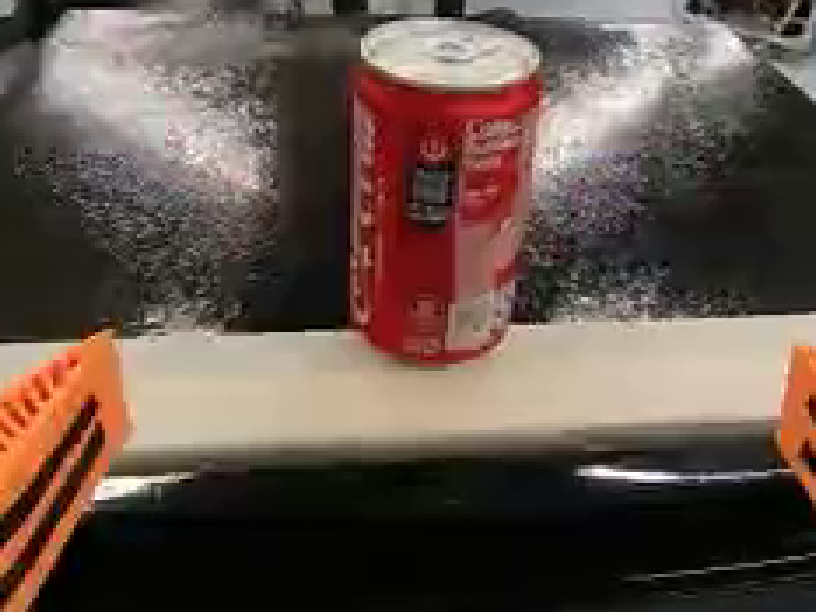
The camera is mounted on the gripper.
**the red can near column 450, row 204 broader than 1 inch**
yes

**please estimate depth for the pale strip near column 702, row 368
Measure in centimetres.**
29.6 centimetres

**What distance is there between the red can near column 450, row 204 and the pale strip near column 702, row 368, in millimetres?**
116 millimetres

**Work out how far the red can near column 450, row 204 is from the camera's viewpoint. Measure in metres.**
0.251 metres

